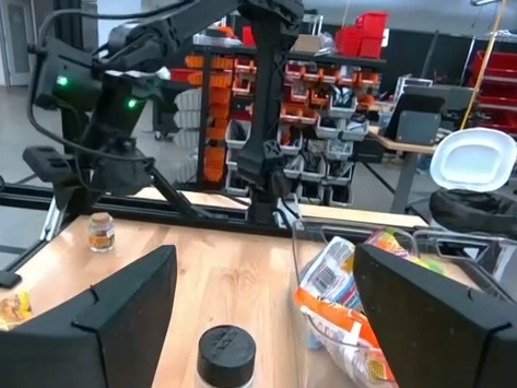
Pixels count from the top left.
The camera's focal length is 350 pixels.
the dark-lidded jar at column 227, row 354 offset left or right of the fingertips ... left by 1.4 centimetres
jaw tips to the dark-lidded jar at column 227, row 354 forward along the approach axis ... 10.8 centimetres
the dark-lidded jar at column 227, row 354 offset above or below gripper aim (wrist camera) ... down by 14.4 centimetres
